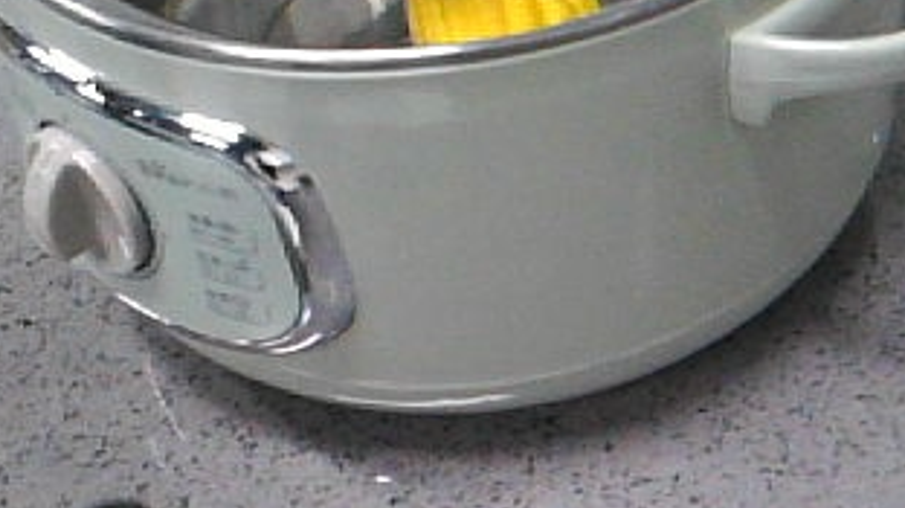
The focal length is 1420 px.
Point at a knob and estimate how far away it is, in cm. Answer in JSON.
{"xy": [82, 213], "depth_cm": 32.9}
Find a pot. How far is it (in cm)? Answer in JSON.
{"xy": [372, 219], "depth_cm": 30.8}
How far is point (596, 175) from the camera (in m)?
0.309
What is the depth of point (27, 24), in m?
0.322
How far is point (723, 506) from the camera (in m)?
0.361
